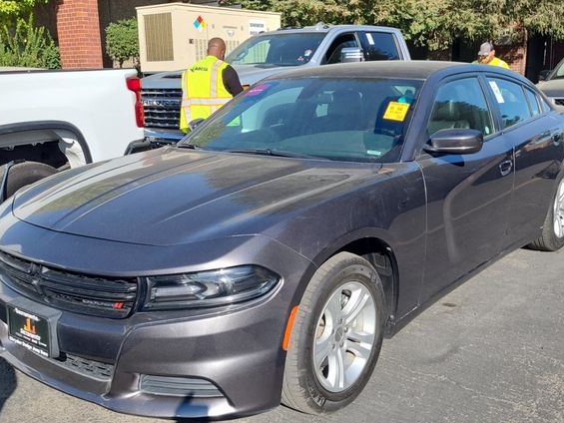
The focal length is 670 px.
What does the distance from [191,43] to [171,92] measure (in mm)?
3366

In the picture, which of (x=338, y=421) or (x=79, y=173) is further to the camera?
(x=79, y=173)

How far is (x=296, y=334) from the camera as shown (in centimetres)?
285

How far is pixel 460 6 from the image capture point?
645 inches

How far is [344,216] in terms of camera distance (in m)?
3.09

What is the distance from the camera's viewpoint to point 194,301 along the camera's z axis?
2.66 meters

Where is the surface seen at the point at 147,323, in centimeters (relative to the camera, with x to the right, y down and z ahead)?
(-53, 44, 262)

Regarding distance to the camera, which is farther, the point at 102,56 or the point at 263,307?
the point at 102,56

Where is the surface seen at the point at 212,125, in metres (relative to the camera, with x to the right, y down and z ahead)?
(-0.49, -0.60, 4.64)

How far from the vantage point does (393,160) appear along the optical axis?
12.1 ft

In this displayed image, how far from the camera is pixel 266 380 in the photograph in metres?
2.73

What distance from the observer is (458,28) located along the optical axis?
1631cm

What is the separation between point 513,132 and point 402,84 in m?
1.14

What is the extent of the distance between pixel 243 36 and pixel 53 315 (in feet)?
34.4

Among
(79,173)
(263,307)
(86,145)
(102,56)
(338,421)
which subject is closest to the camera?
(263,307)

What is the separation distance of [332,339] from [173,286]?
891 mm

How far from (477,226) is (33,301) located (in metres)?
2.68

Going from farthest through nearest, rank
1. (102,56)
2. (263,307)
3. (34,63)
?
(102,56)
(34,63)
(263,307)

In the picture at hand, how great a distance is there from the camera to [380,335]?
3.41 metres

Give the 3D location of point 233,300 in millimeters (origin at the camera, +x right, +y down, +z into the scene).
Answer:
(-196, 358, 2662)

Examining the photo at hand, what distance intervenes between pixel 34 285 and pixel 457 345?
247cm

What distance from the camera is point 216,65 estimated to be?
6.90 metres

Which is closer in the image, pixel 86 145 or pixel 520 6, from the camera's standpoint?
pixel 86 145
